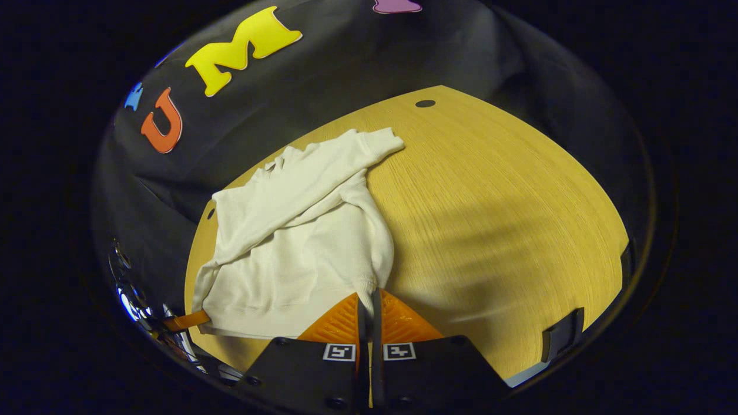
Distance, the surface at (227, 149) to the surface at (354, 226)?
66.2 centimeters
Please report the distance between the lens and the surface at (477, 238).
19.8 centimeters
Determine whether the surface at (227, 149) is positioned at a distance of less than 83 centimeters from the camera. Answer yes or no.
Yes
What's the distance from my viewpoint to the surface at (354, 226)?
24.4 centimeters
